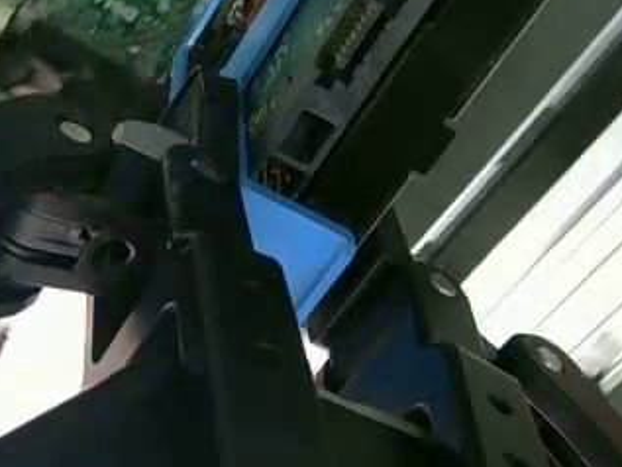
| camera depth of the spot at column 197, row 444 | 0.07 meters |
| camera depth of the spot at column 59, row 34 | 0.38 meters |
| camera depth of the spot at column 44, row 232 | 0.10 meters |
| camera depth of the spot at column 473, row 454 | 0.09 meters |
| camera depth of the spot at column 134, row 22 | 0.44 meters |
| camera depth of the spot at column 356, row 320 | 0.13 meters |
